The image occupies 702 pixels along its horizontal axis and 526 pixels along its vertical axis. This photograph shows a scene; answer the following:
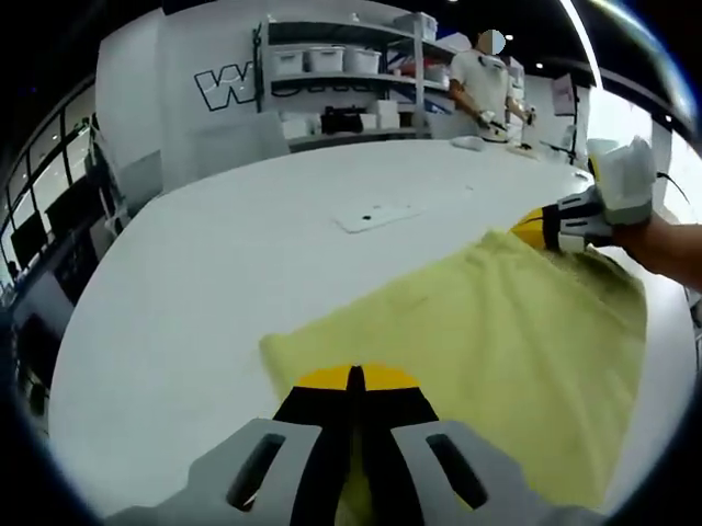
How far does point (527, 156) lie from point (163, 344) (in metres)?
1.37

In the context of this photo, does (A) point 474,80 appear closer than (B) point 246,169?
No

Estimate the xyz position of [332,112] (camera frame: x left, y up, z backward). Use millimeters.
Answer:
(255, 1639, -2157)

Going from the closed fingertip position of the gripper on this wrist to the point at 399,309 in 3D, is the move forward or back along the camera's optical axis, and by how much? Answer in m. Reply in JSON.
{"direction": "forward", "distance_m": 0.029}

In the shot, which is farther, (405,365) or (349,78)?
(349,78)

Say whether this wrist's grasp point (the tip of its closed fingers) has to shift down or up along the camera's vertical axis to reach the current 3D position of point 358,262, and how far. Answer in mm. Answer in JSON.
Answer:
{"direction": "up", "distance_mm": 50}

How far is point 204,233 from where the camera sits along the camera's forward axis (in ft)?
0.90

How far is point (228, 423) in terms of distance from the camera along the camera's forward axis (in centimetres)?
9.1

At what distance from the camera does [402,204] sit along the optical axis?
0.994 feet

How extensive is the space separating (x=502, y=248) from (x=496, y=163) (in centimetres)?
56.9

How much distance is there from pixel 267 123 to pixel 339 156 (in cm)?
60.0

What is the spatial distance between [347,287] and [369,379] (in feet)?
0.31

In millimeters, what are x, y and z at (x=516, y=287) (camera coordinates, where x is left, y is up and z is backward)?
(-129, -20, -155)

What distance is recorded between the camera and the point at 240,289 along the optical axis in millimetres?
181

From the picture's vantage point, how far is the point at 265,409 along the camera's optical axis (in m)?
0.10

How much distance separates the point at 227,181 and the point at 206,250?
0.37 metres

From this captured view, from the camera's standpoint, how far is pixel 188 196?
1.496 feet

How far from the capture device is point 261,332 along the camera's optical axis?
0.14m

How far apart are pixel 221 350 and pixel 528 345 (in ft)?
0.67

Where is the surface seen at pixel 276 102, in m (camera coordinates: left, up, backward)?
(0.786, 1.587, -1.815)

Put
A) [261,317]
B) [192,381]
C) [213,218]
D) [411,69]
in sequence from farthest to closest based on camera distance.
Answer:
1. [411,69]
2. [213,218]
3. [261,317]
4. [192,381]

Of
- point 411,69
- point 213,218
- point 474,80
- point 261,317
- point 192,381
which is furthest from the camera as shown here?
point 411,69

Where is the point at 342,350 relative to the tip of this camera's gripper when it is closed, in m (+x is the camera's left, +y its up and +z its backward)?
(0.005, -0.001, -0.005)

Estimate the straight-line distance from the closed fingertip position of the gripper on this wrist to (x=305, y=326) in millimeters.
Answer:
40

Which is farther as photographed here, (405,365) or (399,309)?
(399,309)

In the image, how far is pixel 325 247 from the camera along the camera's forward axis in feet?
0.74

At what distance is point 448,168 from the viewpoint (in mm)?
483
